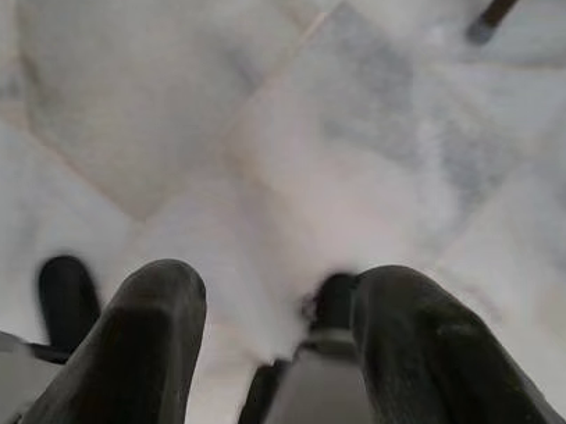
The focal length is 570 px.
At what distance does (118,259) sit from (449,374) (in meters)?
0.592

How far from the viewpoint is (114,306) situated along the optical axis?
77 mm

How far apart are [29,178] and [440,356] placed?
24.88 inches

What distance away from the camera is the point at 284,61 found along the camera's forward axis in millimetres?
633

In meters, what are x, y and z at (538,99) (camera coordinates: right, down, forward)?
(0.276, -0.121, 0.643)

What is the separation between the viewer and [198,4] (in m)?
0.630

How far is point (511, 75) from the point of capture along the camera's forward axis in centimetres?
64.2

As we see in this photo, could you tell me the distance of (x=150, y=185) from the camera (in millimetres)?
624

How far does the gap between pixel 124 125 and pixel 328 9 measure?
26.0 cm

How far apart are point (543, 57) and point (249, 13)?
0.322m

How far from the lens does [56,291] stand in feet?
1.952

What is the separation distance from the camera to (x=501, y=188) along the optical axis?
2.100ft

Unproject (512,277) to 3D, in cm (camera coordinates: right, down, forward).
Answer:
(25.2, 7.3, 64.0)

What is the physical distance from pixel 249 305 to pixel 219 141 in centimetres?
18.7

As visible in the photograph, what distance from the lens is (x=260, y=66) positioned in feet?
2.072

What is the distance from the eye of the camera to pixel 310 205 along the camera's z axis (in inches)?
24.85

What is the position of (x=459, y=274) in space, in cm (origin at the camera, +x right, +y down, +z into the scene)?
(19.4, 7.0, 63.7)

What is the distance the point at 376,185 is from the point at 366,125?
0.067 meters
